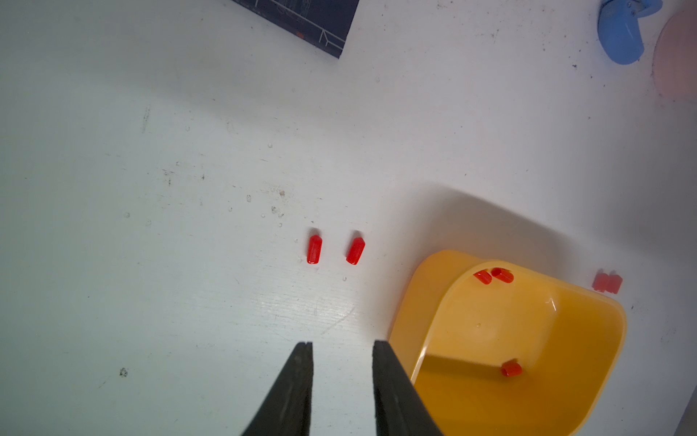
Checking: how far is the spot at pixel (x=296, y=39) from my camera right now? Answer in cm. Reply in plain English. The depth is 19 centimetres.
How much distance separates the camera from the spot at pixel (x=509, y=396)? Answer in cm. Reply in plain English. Maybe 29 centimetres.
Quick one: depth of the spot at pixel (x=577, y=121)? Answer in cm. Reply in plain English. It's 27 centimetres away.
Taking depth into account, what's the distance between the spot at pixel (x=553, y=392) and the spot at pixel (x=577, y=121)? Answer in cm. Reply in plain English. Approximately 30 centimetres.
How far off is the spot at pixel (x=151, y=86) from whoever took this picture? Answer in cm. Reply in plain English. It's 18 centimetres away.
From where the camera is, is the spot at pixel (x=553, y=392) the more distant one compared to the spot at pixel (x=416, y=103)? yes
